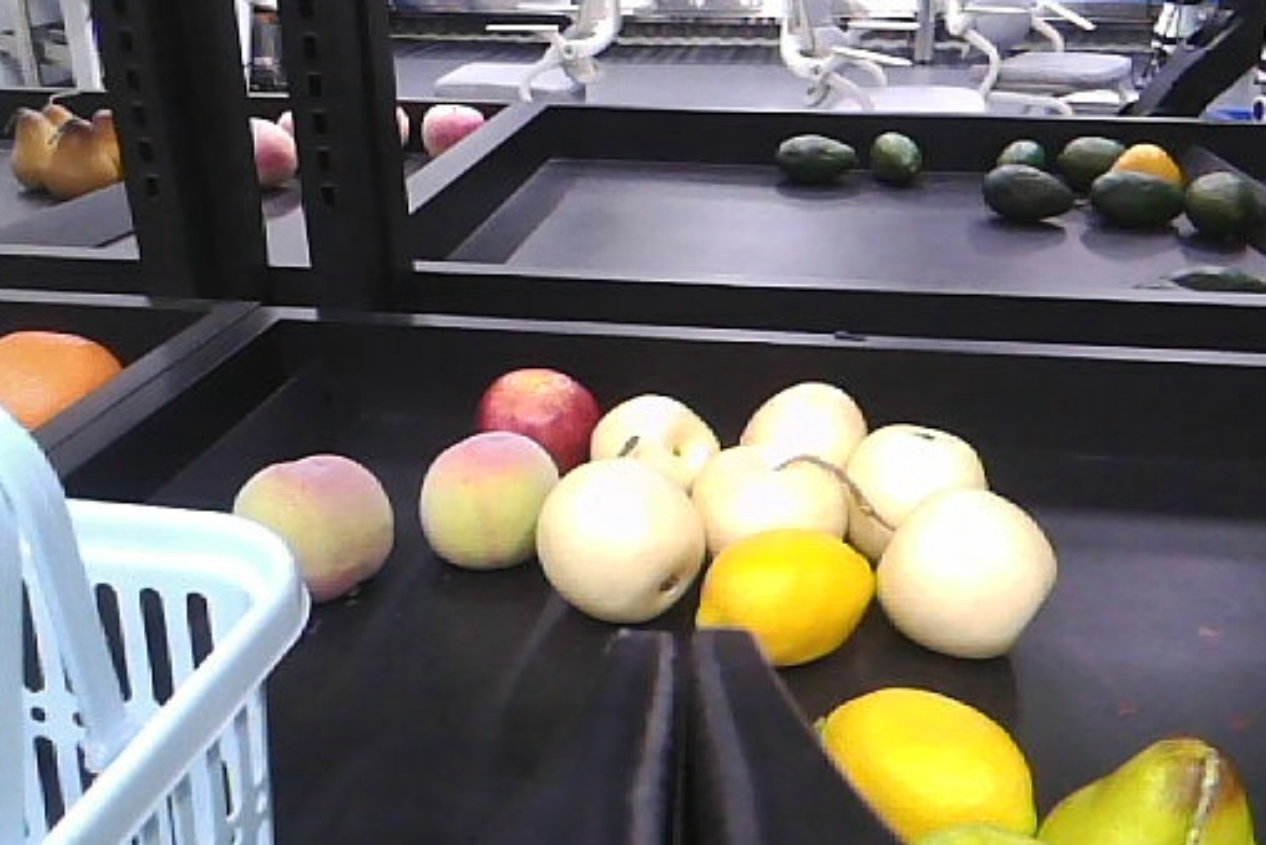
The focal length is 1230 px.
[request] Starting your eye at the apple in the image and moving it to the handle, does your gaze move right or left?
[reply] Left.
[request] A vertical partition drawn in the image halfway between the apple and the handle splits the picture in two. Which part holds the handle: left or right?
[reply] Left.
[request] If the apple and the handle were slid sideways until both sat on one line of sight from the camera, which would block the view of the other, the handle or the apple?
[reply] The handle.
